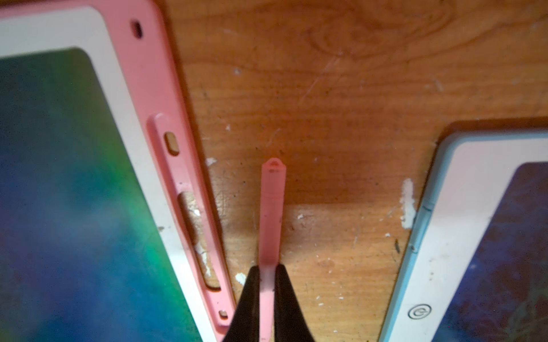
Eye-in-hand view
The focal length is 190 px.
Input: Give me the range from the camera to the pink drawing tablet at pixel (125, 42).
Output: 6.2 centimeters.
